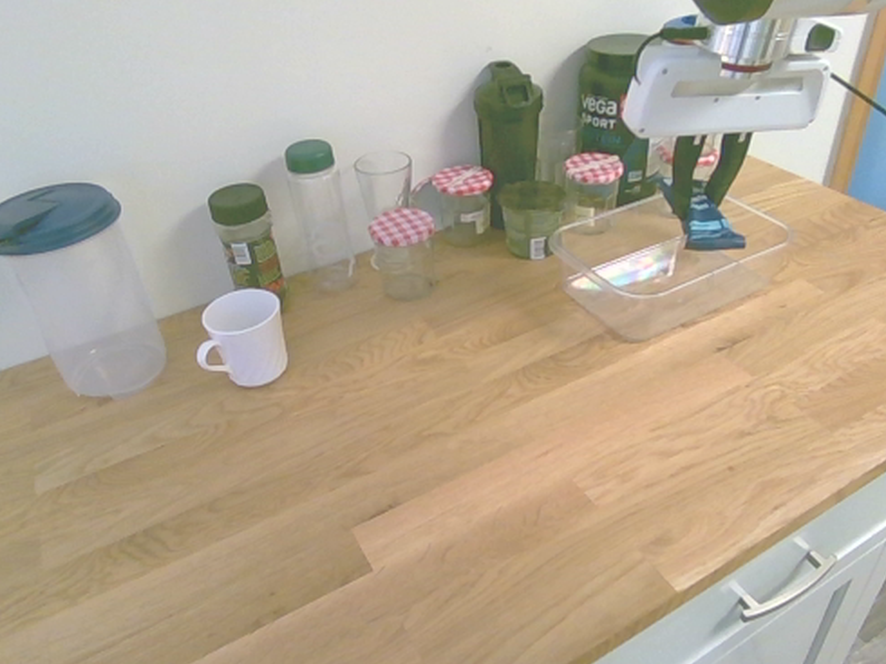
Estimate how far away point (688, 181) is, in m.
0.73
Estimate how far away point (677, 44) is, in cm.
64.3
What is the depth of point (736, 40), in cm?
62.0
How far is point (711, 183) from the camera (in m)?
0.75
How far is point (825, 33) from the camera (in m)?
0.64
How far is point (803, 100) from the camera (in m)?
0.69
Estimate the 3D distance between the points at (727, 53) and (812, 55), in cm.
8.8
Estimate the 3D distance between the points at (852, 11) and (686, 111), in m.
0.16
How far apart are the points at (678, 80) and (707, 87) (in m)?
0.03
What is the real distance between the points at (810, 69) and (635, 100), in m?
0.17
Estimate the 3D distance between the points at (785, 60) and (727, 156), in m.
0.10
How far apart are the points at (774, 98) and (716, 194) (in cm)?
10.6
